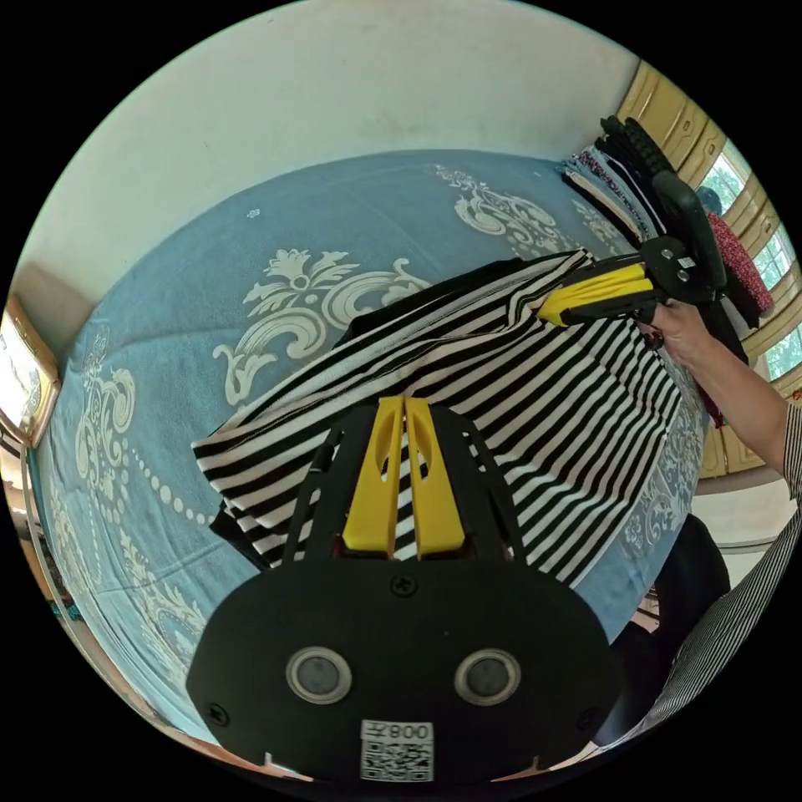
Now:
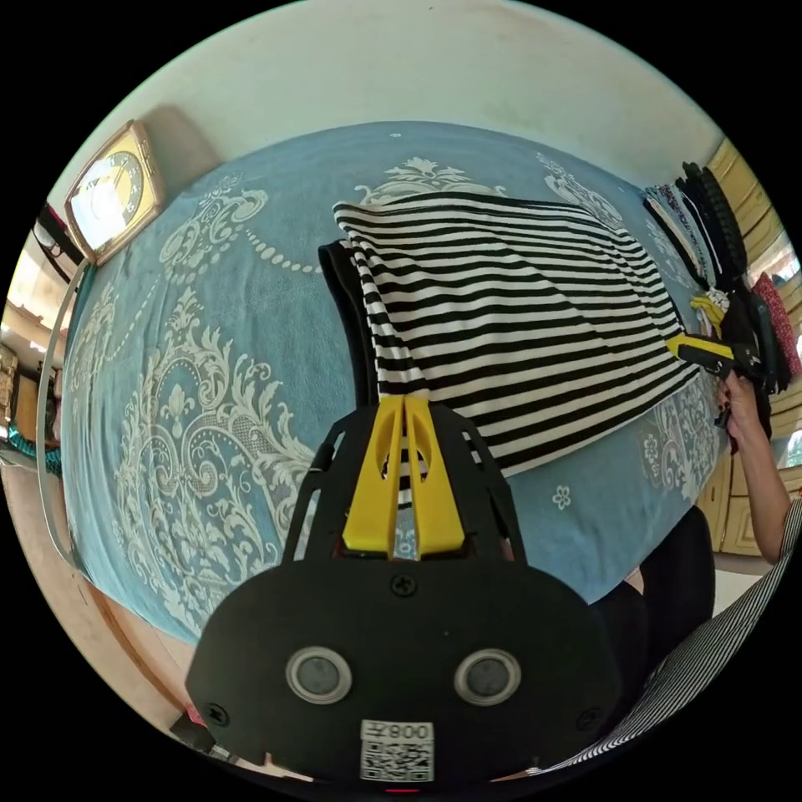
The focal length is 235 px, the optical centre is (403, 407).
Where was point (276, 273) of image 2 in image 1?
[189, 526]
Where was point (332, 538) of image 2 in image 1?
on the gripper
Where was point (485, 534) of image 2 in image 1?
on the gripper
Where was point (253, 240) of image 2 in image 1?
[145, 469]
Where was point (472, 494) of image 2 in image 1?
on the gripper
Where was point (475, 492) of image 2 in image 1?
on the gripper
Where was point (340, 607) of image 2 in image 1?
on the gripper
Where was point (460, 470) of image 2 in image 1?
on the gripper
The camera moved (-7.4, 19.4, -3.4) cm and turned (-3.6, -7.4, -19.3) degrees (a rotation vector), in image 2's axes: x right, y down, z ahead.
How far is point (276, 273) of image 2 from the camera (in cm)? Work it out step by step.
In image 1: (189, 526)
Lens distortion: too large to triangulate
Depth ≈ 22.8 cm
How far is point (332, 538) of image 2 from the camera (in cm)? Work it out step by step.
In image 1: it moves with the camera, so can't triangulate
Depth ≈ 6.1 cm
